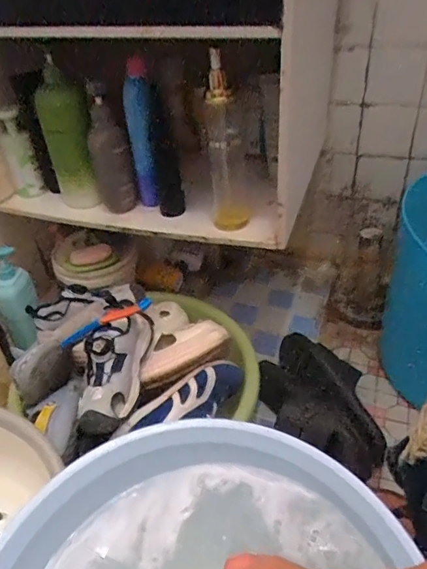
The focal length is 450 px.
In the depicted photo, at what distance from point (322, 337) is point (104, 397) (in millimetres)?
591

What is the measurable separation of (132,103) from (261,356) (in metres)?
0.598

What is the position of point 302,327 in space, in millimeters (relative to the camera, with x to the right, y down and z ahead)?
(208, 101, 1056)

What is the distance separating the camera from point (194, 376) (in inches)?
27.71

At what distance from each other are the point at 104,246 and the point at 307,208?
52.0 cm

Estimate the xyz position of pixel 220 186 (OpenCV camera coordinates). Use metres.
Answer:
(0.011, -0.161, 0.745)

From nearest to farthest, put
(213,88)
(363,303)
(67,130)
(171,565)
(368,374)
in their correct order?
(171,565)
(213,88)
(67,130)
(368,374)
(363,303)

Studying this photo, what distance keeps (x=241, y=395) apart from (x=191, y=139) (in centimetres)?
44.1

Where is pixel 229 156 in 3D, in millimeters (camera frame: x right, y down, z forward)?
(25, -199, 700)

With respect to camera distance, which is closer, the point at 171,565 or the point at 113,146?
the point at 171,565

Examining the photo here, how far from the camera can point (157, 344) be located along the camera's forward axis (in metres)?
0.762

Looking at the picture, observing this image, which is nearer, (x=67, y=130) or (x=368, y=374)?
(x=67, y=130)

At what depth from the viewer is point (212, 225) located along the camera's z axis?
2.496 feet

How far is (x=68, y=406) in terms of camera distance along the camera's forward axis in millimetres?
664

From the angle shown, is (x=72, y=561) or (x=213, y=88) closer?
(x=72, y=561)

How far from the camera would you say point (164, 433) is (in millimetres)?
481

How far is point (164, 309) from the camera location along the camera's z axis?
0.897 metres

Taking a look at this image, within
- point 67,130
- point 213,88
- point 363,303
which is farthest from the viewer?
point 363,303

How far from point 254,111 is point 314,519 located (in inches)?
24.40

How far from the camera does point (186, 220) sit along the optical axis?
2.600ft

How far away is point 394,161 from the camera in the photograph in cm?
101.8

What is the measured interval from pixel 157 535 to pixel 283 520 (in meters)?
0.129

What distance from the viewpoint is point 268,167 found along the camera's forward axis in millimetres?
817
